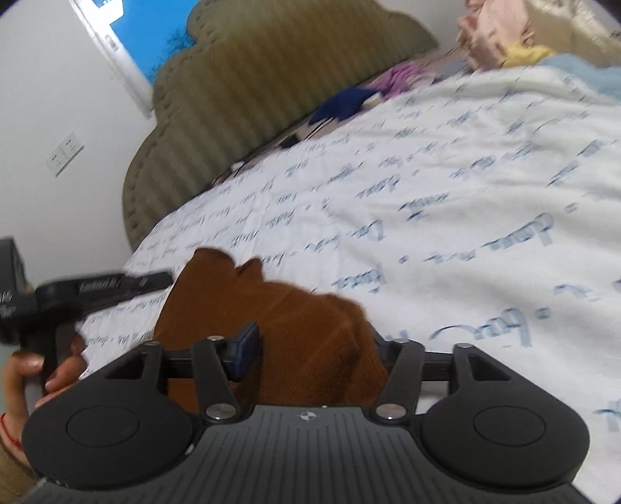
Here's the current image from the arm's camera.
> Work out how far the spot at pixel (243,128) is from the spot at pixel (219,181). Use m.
0.251 meters
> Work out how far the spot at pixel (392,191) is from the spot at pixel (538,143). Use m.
0.158 meters
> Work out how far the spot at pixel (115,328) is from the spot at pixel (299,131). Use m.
0.825 meters
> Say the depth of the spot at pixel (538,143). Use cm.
It's roughly 18.5 centimeters from the lens.
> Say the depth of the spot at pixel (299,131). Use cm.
92.9 centimeters or so.
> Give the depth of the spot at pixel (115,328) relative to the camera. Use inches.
Maybe 15.4 inches.
